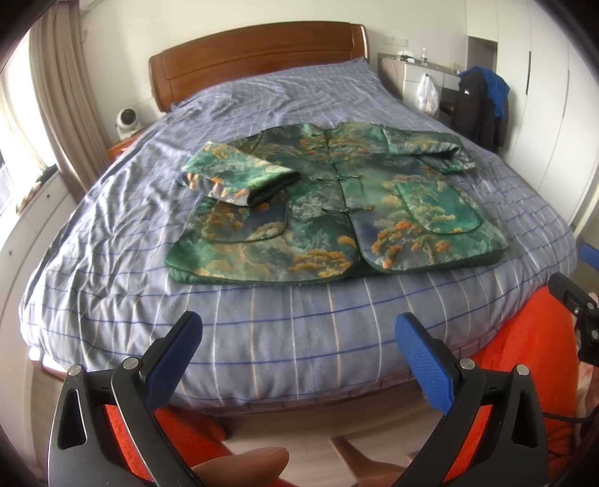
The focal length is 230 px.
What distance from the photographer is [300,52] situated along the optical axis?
1415mm

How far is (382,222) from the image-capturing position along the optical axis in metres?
0.34

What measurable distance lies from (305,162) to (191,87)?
1756mm

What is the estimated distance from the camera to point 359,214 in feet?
1.18

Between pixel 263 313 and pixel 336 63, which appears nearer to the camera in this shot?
pixel 263 313

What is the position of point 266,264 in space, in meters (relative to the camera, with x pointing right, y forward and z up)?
(-0.042, 0.308, -0.018)

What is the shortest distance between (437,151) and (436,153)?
0.03 meters

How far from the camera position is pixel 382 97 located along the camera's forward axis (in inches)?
44.43

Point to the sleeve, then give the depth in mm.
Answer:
(239, 175), 429 mm

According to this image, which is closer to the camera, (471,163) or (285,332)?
(285,332)

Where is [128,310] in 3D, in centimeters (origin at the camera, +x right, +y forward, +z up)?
(-27.0, 29.0, -9.6)

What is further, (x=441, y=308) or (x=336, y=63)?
(x=336, y=63)

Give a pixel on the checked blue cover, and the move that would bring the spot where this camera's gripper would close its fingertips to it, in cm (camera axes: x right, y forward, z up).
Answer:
(261, 326), offset (-4.3, 13.4, -5.5)

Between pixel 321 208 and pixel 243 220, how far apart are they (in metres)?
0.13

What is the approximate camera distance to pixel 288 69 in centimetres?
144.4

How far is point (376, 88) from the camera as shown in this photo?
4.299 feet

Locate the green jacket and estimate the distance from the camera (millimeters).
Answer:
(337,209), 372 millimeters

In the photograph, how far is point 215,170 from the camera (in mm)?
444

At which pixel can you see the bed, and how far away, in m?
(112, 262), 0.363 m

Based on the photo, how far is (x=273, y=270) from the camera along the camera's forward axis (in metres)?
0.30

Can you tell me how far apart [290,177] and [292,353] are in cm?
31.2
